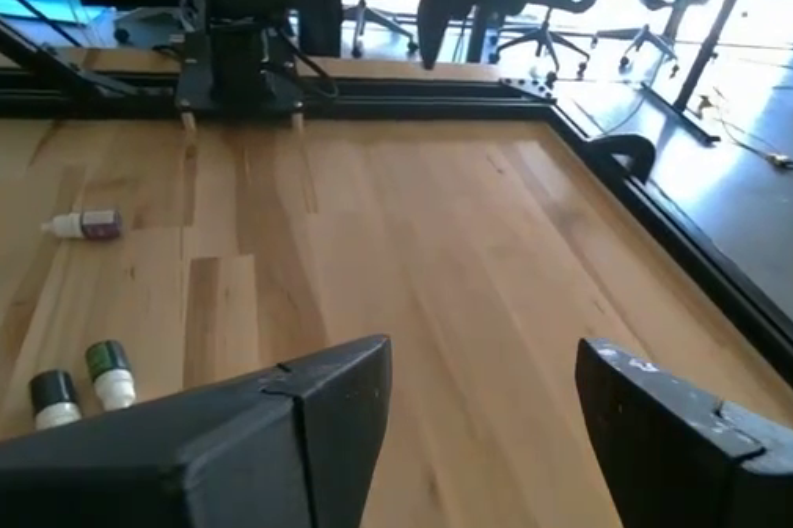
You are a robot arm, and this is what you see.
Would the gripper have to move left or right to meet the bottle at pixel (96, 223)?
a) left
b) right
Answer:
a) left
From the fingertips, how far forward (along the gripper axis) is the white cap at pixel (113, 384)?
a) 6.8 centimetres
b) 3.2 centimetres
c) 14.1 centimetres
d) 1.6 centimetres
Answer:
c) 14.1 centimetres
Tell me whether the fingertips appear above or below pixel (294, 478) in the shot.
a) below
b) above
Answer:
b) above
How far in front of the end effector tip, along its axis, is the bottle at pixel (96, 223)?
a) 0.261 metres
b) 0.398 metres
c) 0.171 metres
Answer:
a) 0.261 metres
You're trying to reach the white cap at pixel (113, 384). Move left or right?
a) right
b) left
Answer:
b) left
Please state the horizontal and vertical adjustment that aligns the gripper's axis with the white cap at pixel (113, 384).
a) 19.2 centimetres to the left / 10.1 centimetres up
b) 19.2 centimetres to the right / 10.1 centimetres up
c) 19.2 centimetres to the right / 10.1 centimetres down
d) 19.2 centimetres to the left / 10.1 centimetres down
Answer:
d) 19.2 centimetres to the left / 10.1 centimetres down
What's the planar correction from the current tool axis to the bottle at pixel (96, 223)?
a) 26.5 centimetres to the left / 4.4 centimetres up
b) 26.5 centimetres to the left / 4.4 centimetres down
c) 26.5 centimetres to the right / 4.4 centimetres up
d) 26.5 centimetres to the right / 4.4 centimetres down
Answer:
b) 26.5 centimetres to the left / 4.4 centimetres down
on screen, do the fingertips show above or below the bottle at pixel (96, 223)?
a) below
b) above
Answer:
a) below
